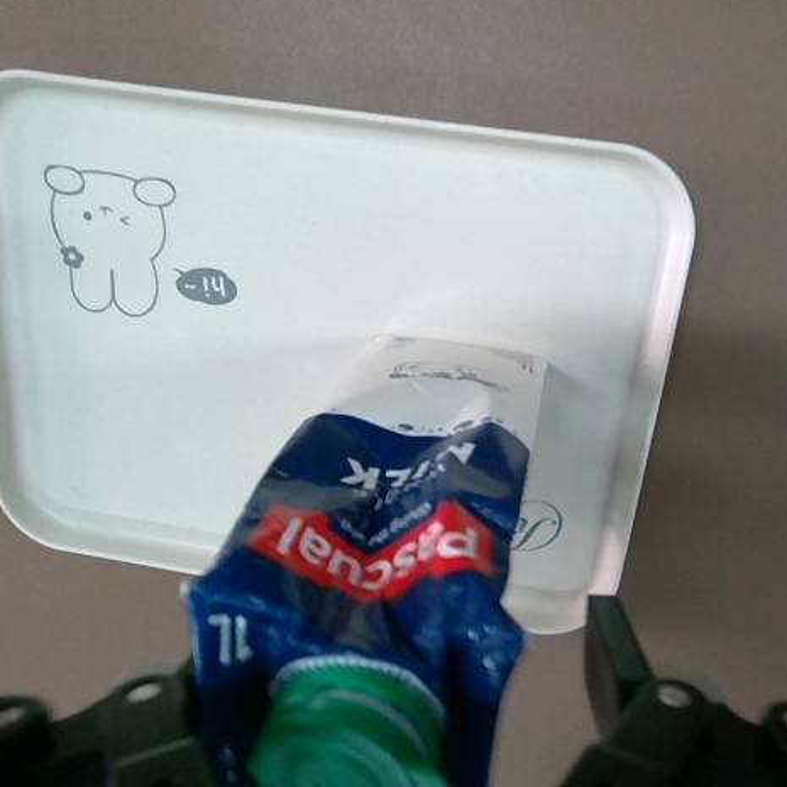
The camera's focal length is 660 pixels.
Could you tell me the side and height adjustment to line the gripper up with the milk carton seen at <376, 567>? Write numbers in words.
left by one centimetre; up by three centimetres
